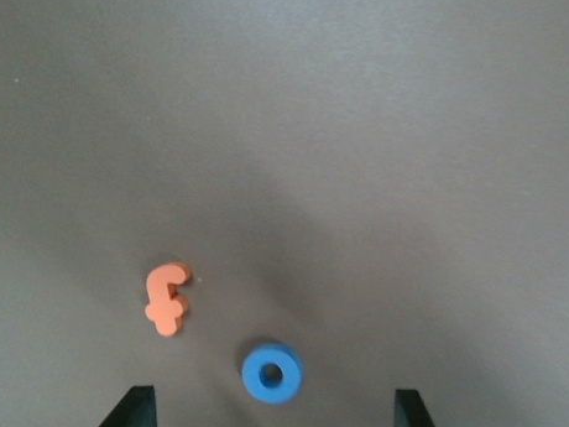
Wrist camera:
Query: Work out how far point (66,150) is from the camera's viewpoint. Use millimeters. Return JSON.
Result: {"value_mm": 212}
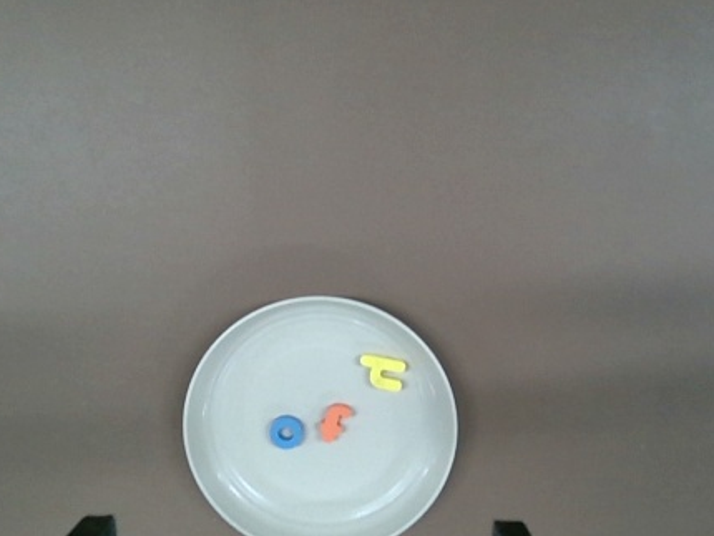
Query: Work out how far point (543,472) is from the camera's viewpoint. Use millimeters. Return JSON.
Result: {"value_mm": 482}
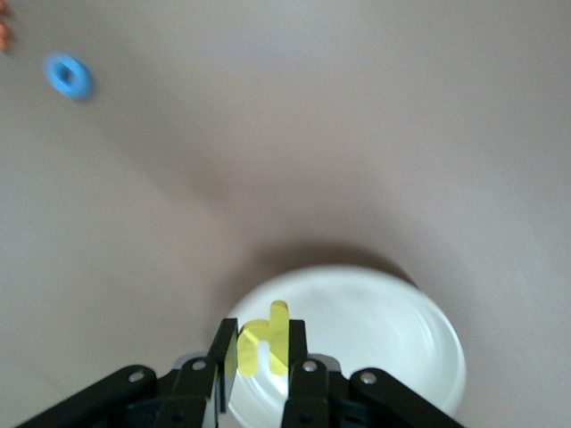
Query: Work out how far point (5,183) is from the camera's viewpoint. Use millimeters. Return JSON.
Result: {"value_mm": 267}
